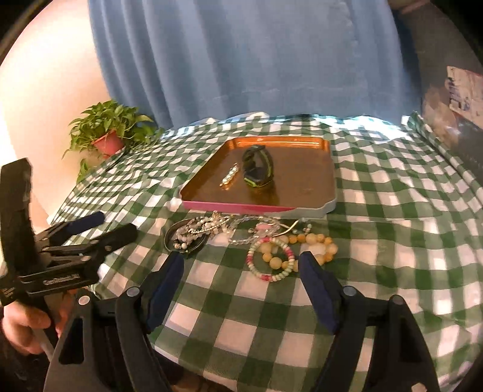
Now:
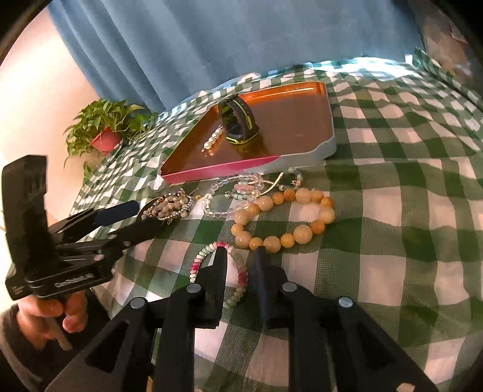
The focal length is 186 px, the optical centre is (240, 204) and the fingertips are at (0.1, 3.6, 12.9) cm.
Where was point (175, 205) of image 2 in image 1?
[201, 231]
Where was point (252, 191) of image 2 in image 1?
[271, 230]
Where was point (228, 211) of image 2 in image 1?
[251, 244]
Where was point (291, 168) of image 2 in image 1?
[304, 218]
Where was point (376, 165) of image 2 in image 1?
[363, 223]
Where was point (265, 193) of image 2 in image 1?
[282, 234]
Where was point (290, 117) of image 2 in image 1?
[298, 170]
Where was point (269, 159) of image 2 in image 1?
[286, 208]
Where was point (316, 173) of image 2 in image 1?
[320, 223]
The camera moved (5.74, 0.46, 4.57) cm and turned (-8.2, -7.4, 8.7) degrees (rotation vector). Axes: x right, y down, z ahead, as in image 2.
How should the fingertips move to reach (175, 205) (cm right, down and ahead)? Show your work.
Match in image 1: (201, 231)
Lens distortion: small
With the camera's turn undone = (201, 231) rotated by (8.2, 7.4, -8.7) degrees = (228, 208)
Parallax in x = 228 - 175 = 53 px
Pixels from centre = 228 - 240 = -12 px
Depth = (focal length × move right - pixels from centre × move ahead) / parallax = (186 × 5.74 - (-12) × 4.57) / 53 = (1067.64 - (-54.84)) / 53 = 1122.48 / 53 = 21.2 cm
Right of the camera ≈ -7.8 cm
Down from the camera ≈ 0.1 cm
From the fingertips = (right, down, depth) - fingertips = (-7.8, 0.1, 21.2) - (0.1, 3.6, 12.9) = (-7.9, -3.5, 8.3) cm
Between the fingers? no
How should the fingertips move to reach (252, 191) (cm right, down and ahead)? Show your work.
Match in image 1: (271, 230)
Lens distortion: small
With the camera's turn undone = (271, 230) rotated by (8.2, 7.4, -8.7) degrees = (298, 197)
Parallax in x = 298 - 252 = 46 px
Pixels from centre = 298 - 240 = 58 px
Depth = (focal length × move right - pixels from centre × move ahead) / parallax = (186 × 5.74 - 58 × 4.57) / 46 = (1067.64 - 265.06) / 46 = 802.58 / 46 = 17.4 cm
Right of the camera = (x - centre x) × depth / focal length = (252 - 240) × 17.4 / 186 = 1.1 cm
Down from the camera = (y - centre y) × depth / focal length = (191 - 204) × 17.4 / 186 = -1.2 cm
From the fingertips = (right, down, depth) - fingertips = (1.1, -1.2, 17.4) - (0.1, 3.6, 12.9) = (1.0, -4.8, 4.5) cm
Between the fingers? no
